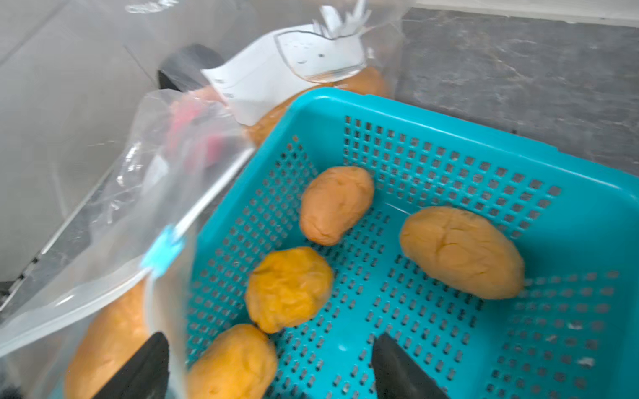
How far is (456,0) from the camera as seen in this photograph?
44.1 cm

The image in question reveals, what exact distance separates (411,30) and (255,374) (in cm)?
46.0

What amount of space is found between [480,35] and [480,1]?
66 mm

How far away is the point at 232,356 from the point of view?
0.235 metres

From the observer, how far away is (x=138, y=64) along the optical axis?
0.474 m

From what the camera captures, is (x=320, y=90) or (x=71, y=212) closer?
(x=320, y=90)

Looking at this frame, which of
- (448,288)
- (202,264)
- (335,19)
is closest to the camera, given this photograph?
(335,19)

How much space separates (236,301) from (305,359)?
8.3cm

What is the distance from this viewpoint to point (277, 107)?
274 mm

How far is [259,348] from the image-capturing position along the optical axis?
24.7 cm

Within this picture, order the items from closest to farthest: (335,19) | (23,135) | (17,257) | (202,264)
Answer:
(335,19), (202,264), (23,135), (17,257)

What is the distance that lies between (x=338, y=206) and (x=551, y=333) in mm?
165

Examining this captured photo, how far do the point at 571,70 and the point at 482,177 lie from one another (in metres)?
0.227

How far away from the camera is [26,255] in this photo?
428 millimetres

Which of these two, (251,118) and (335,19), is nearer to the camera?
(335,19)

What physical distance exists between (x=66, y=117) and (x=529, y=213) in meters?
0.618

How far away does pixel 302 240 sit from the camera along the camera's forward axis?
31.7cm

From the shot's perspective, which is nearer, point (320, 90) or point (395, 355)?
point (395, 355)

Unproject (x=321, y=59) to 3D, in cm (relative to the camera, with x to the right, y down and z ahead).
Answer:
(0.0, -11.0, 23.4)

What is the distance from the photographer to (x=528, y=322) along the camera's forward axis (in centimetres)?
24.1

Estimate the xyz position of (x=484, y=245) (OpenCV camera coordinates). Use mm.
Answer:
(124, 33, 243)

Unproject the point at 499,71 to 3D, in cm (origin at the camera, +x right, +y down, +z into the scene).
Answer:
(21.5, -14.8, 37.8)

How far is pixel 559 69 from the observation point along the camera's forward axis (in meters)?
0.367
